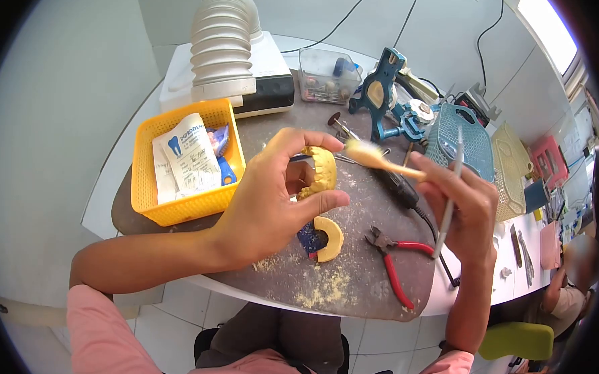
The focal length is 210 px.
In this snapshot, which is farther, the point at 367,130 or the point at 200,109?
the point at 367,130

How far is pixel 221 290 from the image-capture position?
0.197 metres

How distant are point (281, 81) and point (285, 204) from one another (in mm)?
183

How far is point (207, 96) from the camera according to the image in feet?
0.489

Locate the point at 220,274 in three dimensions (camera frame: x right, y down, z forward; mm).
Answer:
(-89, 98, 206)

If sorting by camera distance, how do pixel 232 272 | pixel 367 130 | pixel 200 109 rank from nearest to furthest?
pixel 232 272, pixel 200 109, pixel 367 130

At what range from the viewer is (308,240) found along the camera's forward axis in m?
0.236

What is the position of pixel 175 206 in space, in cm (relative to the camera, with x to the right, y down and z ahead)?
(-12.3, 1.9, 17.9)

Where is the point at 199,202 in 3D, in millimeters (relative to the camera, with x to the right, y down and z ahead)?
(-98, 15, 187)

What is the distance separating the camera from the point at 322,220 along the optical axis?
236mm

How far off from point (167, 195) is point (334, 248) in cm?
21.4

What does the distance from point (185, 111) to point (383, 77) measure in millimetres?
262

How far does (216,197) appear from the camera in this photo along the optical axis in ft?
0.625

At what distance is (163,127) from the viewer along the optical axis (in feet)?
0.744

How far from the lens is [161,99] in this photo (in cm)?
22.0

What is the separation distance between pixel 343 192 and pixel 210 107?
7.86 inches

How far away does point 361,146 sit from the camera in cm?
16.4

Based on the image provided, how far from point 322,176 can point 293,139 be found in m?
0.040

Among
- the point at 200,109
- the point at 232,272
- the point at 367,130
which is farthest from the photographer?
the point at 367,130

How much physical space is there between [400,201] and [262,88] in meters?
0.246

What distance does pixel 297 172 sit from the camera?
0.678ft

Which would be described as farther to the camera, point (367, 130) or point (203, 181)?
point (367, 130)
